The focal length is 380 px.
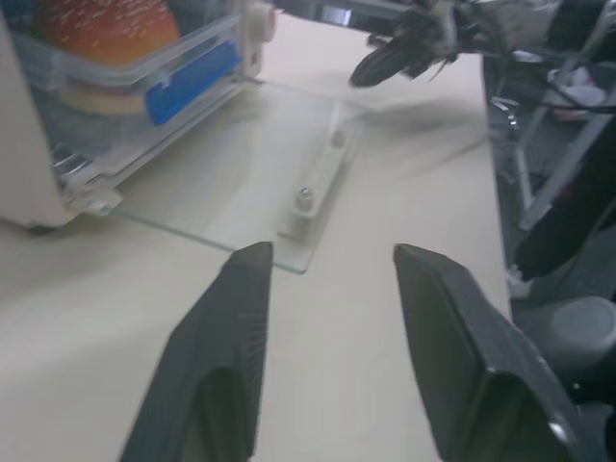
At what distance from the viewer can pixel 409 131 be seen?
38.0 centimetres

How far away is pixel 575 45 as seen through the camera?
0.351m

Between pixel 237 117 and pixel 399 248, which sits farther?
pixel 237 117

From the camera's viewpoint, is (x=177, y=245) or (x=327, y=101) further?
(x=327, y=101)

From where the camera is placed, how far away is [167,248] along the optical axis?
0.226 metres

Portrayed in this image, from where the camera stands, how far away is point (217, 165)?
0.960 feet

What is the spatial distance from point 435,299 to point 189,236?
0.627ft

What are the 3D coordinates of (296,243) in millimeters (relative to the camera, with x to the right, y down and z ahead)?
(-7, 7, 243)

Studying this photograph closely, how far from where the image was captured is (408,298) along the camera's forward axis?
8.6 centimetres

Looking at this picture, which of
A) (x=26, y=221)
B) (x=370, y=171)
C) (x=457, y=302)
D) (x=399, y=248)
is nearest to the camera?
(x=457, y=302)

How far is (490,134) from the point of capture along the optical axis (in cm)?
40.2

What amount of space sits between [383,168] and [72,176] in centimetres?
22.7

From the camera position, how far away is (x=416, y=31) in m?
0.346

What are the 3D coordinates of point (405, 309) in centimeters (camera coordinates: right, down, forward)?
(2.3, 1.8, 8.9)

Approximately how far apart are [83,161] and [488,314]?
227 mm

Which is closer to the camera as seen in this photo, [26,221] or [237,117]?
[26,221]

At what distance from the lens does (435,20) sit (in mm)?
337

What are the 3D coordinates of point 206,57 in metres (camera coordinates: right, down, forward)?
(-0.077, -0.133, 0.285)

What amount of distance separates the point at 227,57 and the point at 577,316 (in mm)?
435

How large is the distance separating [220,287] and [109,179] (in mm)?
190

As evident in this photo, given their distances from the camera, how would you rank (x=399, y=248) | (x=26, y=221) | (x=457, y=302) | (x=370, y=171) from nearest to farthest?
1. (x=457, y=302)
2. (x=399, y=248)
3. (x=26, y=221)
4. (x=370, y=171)

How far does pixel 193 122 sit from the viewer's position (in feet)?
0.925

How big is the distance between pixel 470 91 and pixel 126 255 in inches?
17.48
